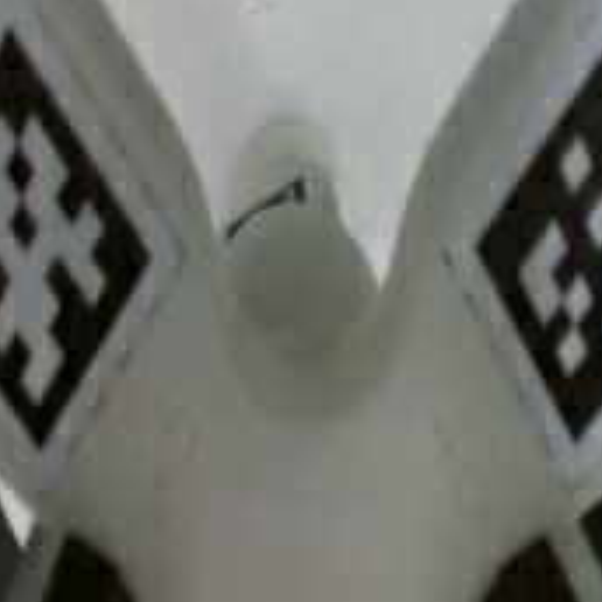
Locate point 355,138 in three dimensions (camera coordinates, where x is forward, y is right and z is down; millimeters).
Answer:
(170, 17, -28)

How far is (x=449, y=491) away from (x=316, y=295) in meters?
0.035

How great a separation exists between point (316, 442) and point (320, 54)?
11.1cm

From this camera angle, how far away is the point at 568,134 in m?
0.057

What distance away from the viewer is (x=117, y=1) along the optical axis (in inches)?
6.23

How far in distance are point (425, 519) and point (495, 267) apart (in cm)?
2.0

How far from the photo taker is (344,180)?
172mm

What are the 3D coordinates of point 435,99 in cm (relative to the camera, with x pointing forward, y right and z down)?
(16.8, 4.1, -3.4)

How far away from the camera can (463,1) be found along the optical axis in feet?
0.533

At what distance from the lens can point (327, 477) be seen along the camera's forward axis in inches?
2.63

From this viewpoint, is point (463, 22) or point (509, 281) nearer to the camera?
point (509, 281)

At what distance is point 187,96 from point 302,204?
6.2cm

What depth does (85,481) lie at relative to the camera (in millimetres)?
65

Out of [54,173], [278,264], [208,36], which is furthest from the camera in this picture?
[208,36]

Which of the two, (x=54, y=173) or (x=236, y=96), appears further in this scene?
(x=236, y=96)

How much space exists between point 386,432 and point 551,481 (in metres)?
0.020

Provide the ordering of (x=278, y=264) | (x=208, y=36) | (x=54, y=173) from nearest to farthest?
1. (x=54, y=173)
2. (x=278, y=264)
3. (x=208, y=36)

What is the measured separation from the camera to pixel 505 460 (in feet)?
0.219

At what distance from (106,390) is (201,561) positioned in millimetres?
17

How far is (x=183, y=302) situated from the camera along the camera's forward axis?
60mm

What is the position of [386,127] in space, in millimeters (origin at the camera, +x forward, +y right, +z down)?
(170, 26, -30)

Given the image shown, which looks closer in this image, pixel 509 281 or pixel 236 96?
pixel 509 281

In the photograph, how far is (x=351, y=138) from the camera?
170mm
